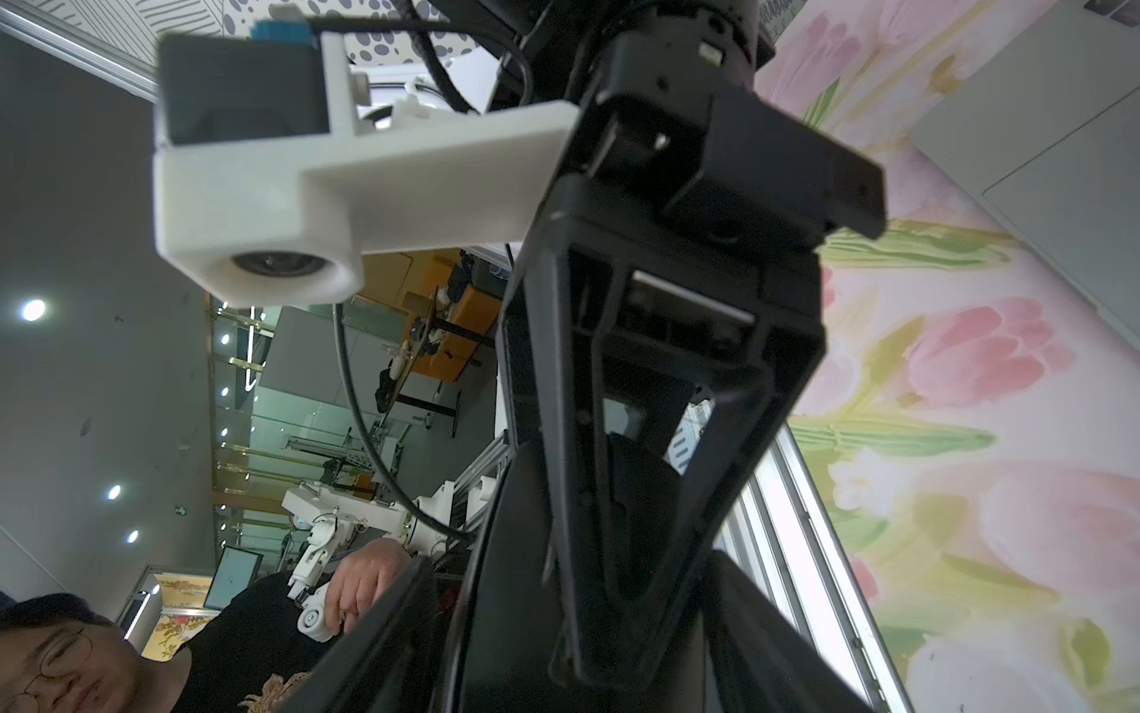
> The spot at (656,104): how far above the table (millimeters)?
295mm
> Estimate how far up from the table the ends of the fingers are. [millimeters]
268mm
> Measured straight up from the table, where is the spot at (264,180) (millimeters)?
351mm
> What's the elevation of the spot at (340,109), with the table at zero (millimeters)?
344mm
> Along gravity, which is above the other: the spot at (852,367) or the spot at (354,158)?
the spot at (354,158)
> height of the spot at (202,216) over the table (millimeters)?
358mm
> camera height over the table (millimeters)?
326mm
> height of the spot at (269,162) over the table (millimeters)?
351mm
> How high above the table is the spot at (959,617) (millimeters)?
0mm
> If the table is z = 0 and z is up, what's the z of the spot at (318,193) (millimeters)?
342mm
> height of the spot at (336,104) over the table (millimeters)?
345mm
